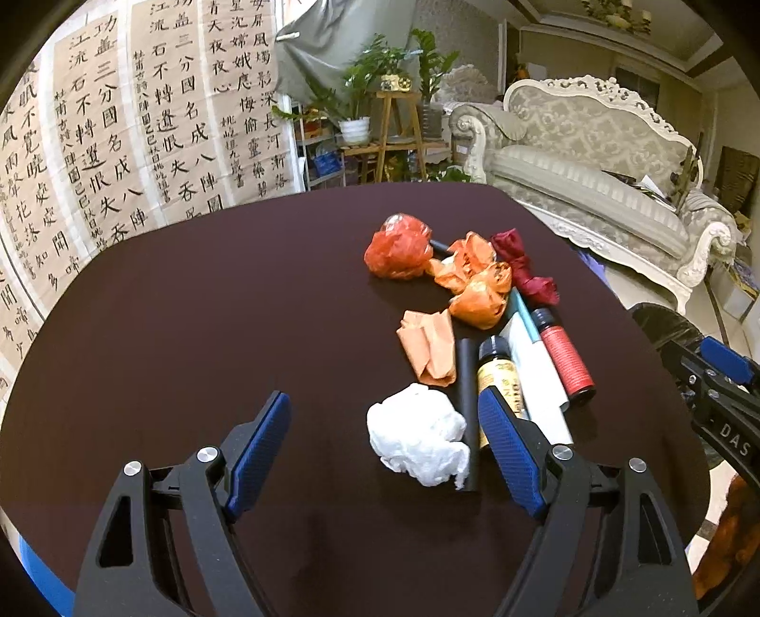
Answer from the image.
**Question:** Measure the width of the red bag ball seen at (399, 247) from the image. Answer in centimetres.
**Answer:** Maybe 4.8 centimetres.

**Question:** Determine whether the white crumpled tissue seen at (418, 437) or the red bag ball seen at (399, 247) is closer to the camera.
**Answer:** The white crumpled tissue is nearer.

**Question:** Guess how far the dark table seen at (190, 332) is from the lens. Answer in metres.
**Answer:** Around 0.199 metres.

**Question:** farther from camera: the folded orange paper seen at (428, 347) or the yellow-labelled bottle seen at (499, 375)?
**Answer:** It would be the folded orange paper.

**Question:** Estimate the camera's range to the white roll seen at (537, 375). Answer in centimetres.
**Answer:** It's roughly 14.5 centimetres from the lens.

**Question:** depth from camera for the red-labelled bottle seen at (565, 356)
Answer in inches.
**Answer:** It's roughly 6.0 inches from the lens.

